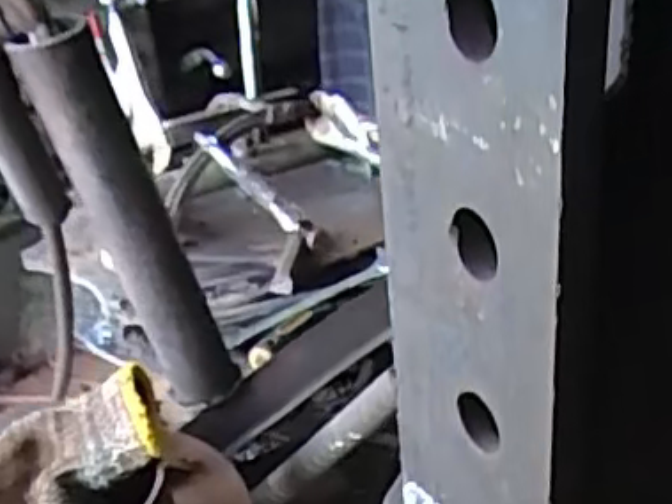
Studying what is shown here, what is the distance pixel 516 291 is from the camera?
16.46 inches

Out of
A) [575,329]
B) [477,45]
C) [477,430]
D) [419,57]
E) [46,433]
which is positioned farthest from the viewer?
[575,329]

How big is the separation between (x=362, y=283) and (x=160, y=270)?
21.3cm

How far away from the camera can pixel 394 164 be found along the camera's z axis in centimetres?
46.1

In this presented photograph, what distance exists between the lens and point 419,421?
20.63 inches

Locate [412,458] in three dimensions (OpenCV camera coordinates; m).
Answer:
(0.041, 0.109, 0.548)

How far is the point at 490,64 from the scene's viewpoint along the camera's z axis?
1.230ft

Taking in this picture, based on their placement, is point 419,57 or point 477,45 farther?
point 419,57

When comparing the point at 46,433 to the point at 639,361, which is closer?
the point at 46,433

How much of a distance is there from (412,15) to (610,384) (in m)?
0.534

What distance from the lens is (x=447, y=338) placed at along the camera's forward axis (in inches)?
18.59

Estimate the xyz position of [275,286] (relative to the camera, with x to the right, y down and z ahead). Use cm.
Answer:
(-5.2, 3.2, 96.5)

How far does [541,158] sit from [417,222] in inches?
3.94

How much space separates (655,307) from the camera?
80.3cm

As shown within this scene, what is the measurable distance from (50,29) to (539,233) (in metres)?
0.376

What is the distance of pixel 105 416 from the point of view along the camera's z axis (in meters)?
0.620

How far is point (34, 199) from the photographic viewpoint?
2.420 feet

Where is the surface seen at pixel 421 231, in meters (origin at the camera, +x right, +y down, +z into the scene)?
(0.038, -0.009, 0.460)

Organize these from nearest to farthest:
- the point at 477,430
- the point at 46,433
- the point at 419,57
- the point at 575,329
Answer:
the point at 419,57, the point at 477,430, the point at 46,433, the point at 575,329

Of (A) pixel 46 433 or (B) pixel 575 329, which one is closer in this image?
(A) pixel 46 433

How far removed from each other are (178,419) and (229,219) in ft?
0.986

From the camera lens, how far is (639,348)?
84.3cm

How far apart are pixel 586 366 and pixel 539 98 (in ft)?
1.802
